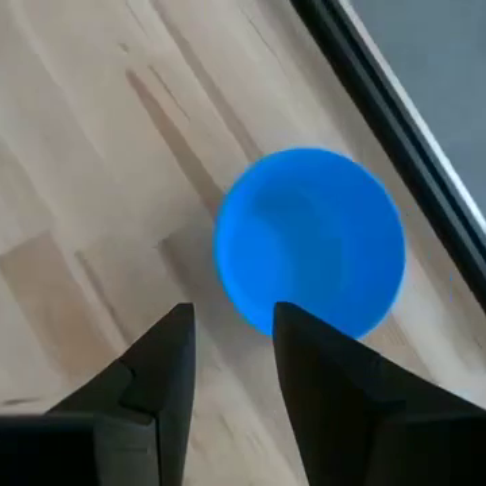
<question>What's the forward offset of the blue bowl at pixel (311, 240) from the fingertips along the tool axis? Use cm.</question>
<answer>About 19.6 centimetres</answer>
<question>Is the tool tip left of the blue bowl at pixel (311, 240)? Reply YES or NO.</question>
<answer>YES</answer>
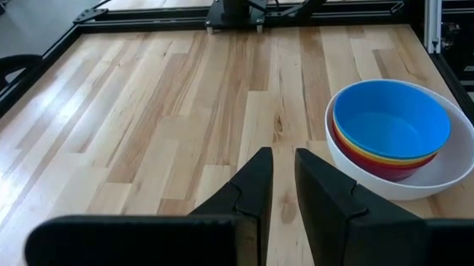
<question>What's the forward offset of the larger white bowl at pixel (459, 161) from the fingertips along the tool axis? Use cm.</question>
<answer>About 15.8 centimetres</answer>
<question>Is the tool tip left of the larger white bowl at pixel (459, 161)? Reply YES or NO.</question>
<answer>YES</answer>
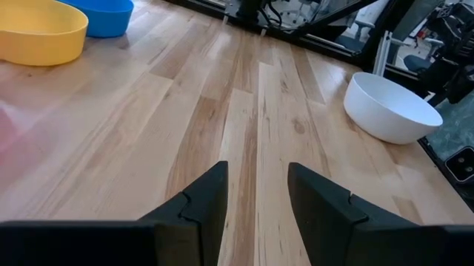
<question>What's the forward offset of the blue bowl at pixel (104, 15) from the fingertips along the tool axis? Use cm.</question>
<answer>About 29.8 centimetres</answer>
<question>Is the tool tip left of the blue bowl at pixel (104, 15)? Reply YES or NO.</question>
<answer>NO</answer>
